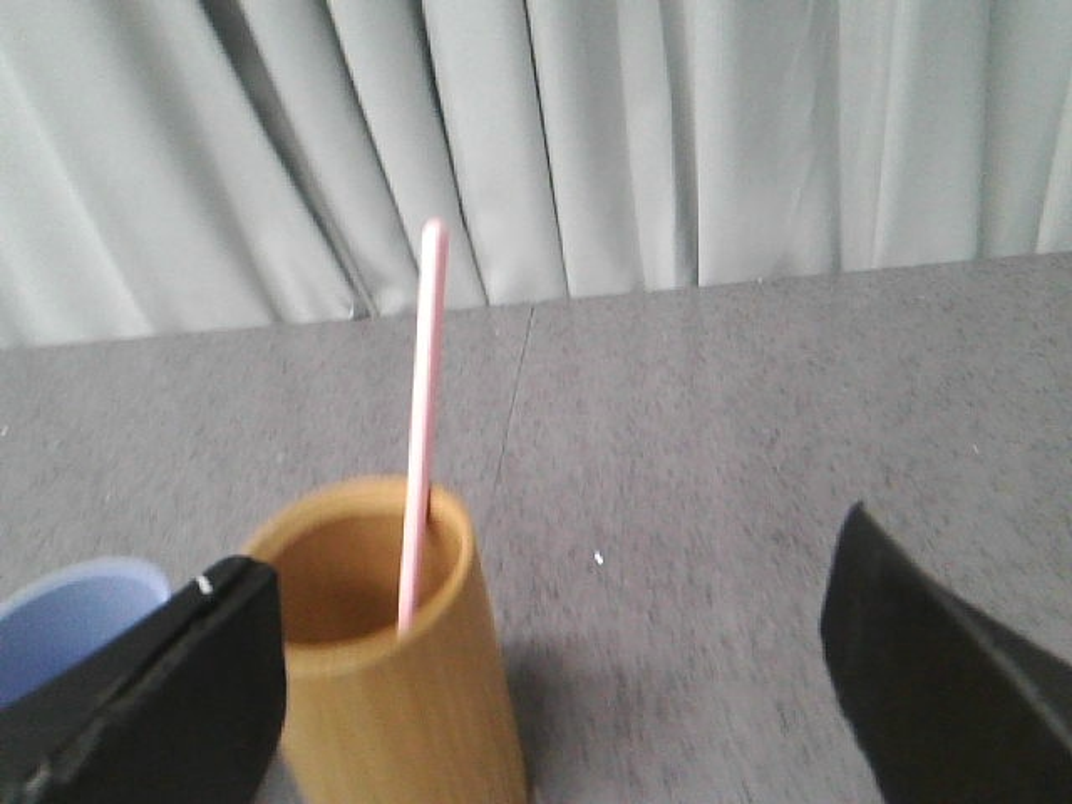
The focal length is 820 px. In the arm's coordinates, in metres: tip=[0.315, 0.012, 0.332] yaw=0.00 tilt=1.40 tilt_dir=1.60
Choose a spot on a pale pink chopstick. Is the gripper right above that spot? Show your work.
Pale pink chopstick: at (432, 238)
Spot straight below the gripper: below the image
Gap right in the image ≈ -0.036 m
Gap up in the image ≈ 0.173 m
Image right, in the arm's axes = (cos(yaw), sin(yaw)) = (cos(0.00), sin(0.00)) = (1.000, 0.000)
Image up, in the arm's axes = (-sin(yaw), cos(yaw)) = (0.000, 1.000)
Move = gap right * image right + gap up * image up = -0.036 * (1.000, 0.000) + 0.173 * (0.000, 1.000) = (-0.036, 0.173) m
New position = tip + move = (0.315, 0.012) + (-0.036, 0.173) = (0.279, 0.185) m
Length of the move = sqrt((-0.036)^2 + 0.173^2) = 0.177 m
Lined up (within 0.02 m)? 0.177 >= 0.02, so no
